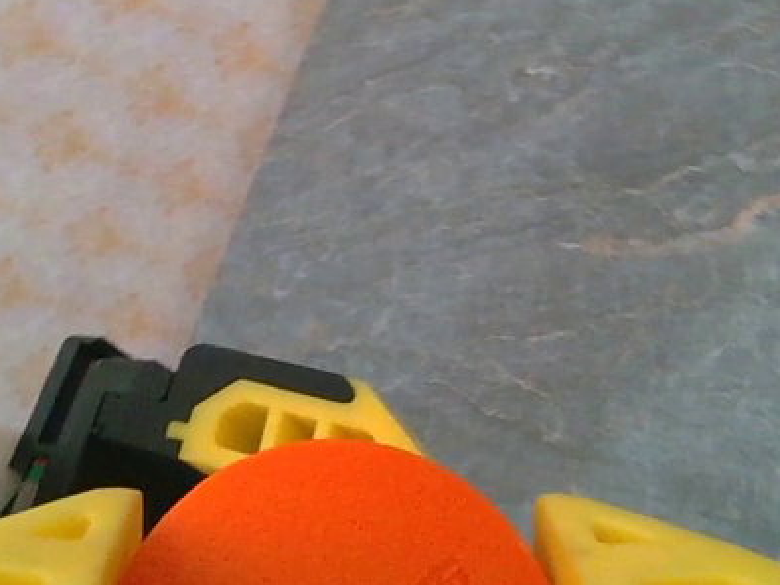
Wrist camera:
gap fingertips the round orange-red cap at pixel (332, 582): 1.9 cm.
